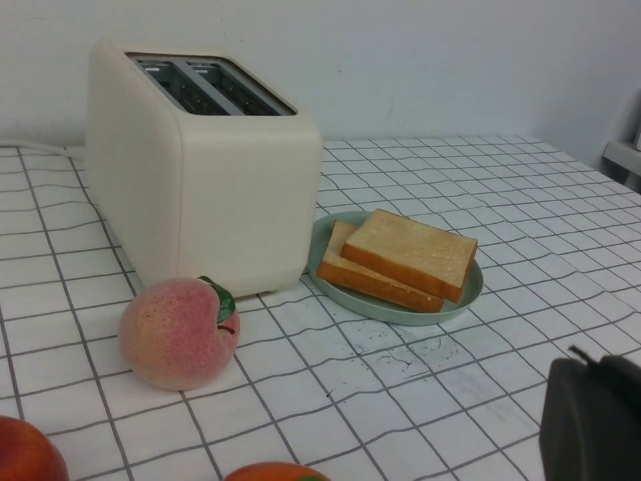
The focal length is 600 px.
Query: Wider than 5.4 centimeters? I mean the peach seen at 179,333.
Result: yes
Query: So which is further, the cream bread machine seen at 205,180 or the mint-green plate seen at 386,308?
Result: the mint-green plate
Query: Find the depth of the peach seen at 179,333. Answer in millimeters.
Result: 383 millimeters
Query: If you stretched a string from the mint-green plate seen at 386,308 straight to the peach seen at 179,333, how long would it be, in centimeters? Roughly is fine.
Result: 22 centimeters
